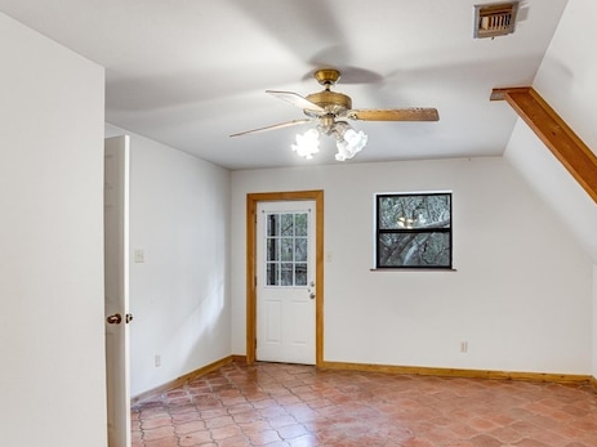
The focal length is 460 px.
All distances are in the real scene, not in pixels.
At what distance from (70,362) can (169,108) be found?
186 cm

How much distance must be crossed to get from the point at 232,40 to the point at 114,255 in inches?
56.0

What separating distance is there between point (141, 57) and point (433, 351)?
12.8 feet

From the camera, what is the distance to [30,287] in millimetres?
2255

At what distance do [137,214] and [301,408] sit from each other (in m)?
2.17

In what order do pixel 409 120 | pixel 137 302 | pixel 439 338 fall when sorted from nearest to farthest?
pixel 409 120 < pixel 137 302 < pixel 439 338

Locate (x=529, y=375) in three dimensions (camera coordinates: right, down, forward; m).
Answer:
(2.36, 1.56, 4.46)

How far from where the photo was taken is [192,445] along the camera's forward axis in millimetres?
3042

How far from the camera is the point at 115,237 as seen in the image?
281 cm

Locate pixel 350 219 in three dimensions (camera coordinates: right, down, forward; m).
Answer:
(0.59, -0.04, 5.14)

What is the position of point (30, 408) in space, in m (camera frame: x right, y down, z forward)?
(-1.27, 0.89, 2.21)

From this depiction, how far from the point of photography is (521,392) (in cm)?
405

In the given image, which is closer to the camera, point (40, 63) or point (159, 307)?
point (40, 63)

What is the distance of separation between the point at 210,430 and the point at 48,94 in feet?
7.86

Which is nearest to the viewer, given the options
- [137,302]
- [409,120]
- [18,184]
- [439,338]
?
[18,184]

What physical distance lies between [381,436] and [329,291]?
2192 millimetres

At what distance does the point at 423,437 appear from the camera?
308cm

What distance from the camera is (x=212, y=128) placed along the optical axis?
3867 mm

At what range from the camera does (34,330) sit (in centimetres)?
226

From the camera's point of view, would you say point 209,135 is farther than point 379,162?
No

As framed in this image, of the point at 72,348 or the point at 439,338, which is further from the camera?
the point at 439,338

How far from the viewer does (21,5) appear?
7.04ft

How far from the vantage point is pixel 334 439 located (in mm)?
3070
